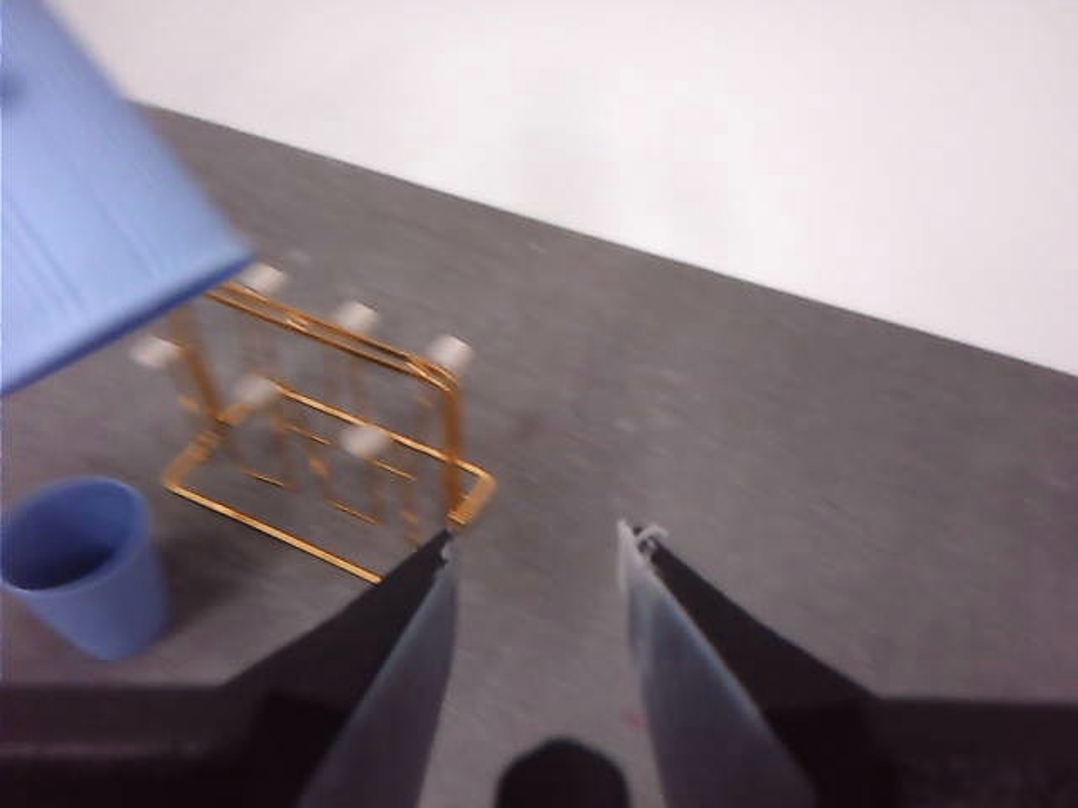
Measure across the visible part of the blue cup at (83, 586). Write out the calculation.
Physical size ≈ 11.5 cm
Opposite edges: (61, 482), (99, 657)
Size in pixels = sqrt((99 - 61)^2 + (657 - 482)^2) = 179 px
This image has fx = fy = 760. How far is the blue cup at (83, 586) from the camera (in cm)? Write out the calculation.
Depth = focal length * physical size / size in pixels = 760 * 11.5 / 179 = 48.8 cm
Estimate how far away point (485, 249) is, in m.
0.836
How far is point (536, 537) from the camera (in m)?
0.588
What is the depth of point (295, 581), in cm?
54.3
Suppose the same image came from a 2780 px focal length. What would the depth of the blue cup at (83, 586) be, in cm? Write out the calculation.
Depth = focal length * physical size / size in pixels = 2780 * 11.5 / 179 = 178.6 cm
